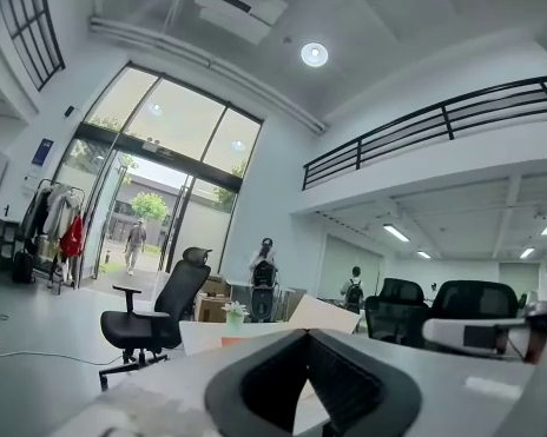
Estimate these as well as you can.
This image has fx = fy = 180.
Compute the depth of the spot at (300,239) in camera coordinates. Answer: 3.81 m
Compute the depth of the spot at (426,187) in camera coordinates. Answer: 1.69 m
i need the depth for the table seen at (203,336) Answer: 0.61 m
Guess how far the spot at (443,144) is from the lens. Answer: 1.40 m
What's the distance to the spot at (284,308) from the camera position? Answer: 2.96 m
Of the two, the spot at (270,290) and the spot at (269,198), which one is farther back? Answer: the spot at (269,198)
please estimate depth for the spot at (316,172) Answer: 3.70 m
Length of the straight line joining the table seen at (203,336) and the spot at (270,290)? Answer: 1.81 m
